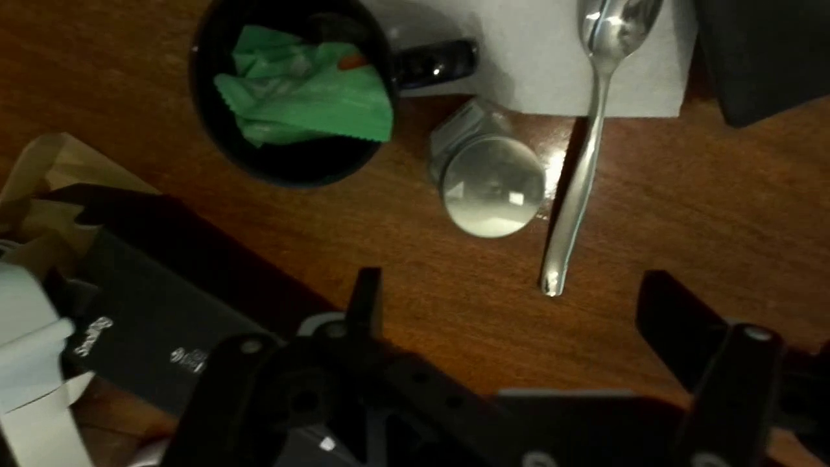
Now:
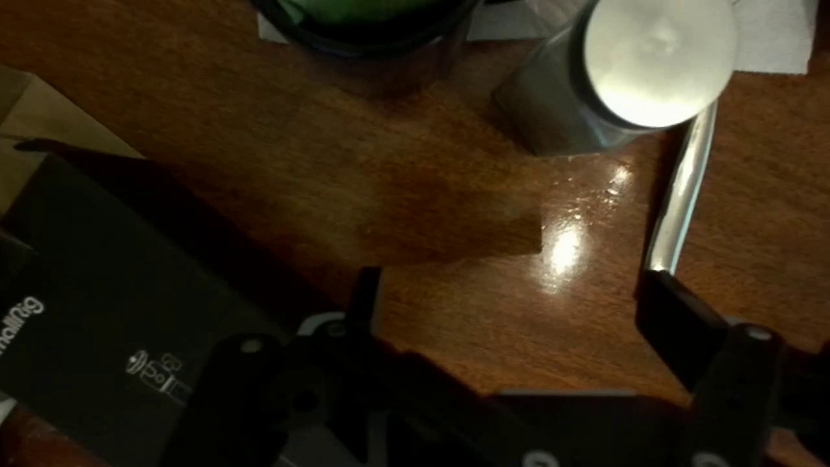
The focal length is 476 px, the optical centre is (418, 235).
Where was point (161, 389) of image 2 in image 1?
[195, 370]
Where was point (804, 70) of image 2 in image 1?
[676, 114]
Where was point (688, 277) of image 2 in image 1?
[578, 270]
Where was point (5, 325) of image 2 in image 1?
[87, 335]
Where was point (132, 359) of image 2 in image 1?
[174, 353]
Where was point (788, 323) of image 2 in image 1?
hidden
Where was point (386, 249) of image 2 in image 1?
[349, 253]
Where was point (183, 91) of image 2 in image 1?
[182, 141]
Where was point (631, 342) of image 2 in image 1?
[534, 315]
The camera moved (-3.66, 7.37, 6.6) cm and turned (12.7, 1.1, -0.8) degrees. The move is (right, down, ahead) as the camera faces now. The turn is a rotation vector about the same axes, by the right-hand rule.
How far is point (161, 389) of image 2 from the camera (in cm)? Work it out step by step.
In image 1: (195, 370)
Lens distortion: small
Without the rotation = (195, 370) rotated by (-12.7, -1.1, 0.8) degrees = (159, 492)
Parallax in y = 492 - 389 = 103 px
Pixels from centre = 492 - 235 = 257 px
Depth = (focal length * move down - pixels from centre * move ahead) / parallax = (476 * 7.37 - 257 * 6.6) / 103 = (3508.12 - 1696.2) / 103 = 1811.92 / 103 = 17.6 cm
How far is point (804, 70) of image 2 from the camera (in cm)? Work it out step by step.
In image 1: (676, 114)
Lens distortion: small
Without the rotation = (676, 114) rotated by (-12.7, -1.1, 0.8) degrees = (658, 226)
Parallax in y = 226 - 70 = 156 px
Pixels from centre = 226 - 235 = -9 px
Depth = (focal length * move down - pixels from centre * move ahead) / parallax = (476 * 7.37 - (-9) * 6.6) / 156 = (3508.12 - (-59.4)) / 156 = 3567.52 / 156 = 22.9 cm
